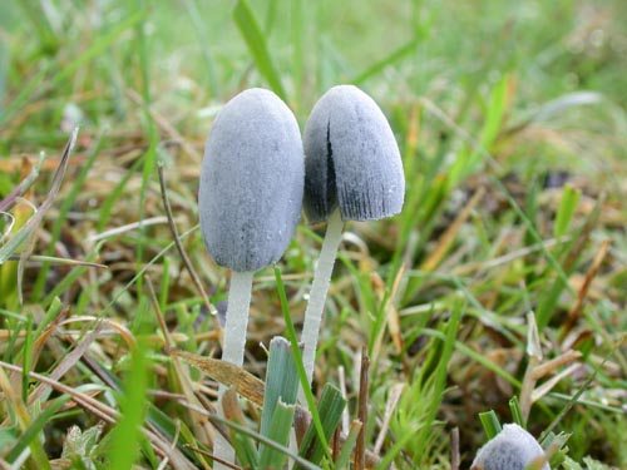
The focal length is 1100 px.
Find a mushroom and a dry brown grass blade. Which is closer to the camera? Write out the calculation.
Mushroom: at (248, 198), depth ≈ 14.7 cm
Dry brown grass blade: at (44, 209), depth ≈ 16.8 cm
Depths: 14.7 < 16.8
Closer: mushroom
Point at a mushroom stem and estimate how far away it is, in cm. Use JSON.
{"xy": [320, 291], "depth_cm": 16.1}
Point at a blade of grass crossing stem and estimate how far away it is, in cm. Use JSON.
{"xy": [300, 359], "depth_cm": 15.1}
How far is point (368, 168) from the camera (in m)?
0.152
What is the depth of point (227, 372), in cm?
15.9
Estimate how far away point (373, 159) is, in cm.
15.2
